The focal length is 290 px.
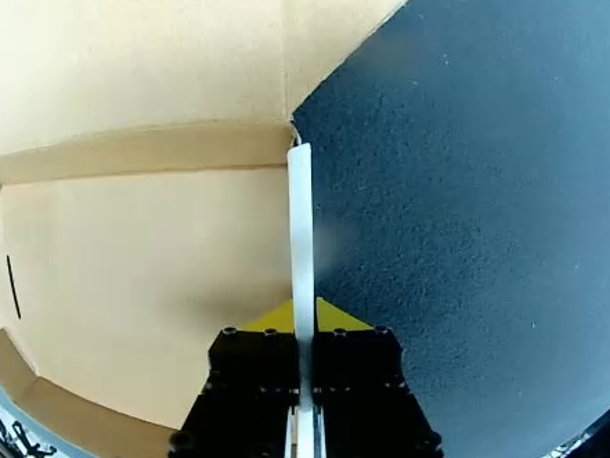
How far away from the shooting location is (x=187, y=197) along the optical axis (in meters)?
0.110

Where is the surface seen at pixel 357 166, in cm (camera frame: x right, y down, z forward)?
(2.0, -2.3, 10.6)

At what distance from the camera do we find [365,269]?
4.34 inches

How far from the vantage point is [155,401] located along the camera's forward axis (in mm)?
120

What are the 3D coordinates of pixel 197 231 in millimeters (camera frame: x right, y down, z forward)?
(-43, 2, 111)

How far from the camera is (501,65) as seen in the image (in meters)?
0.099

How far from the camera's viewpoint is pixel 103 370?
4.65 inches

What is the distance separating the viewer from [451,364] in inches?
4.51

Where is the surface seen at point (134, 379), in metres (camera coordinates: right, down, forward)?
(-0.088, 0.081, 0.118)

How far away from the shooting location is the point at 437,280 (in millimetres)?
110

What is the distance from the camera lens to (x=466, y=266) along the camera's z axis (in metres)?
0.110

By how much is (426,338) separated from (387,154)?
0.080 metres

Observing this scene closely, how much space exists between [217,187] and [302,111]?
0.044 m

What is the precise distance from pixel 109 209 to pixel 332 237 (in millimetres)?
99

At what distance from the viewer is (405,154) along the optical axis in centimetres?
10.5

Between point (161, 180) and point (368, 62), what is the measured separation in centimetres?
9.8

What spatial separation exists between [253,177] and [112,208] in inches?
2.67
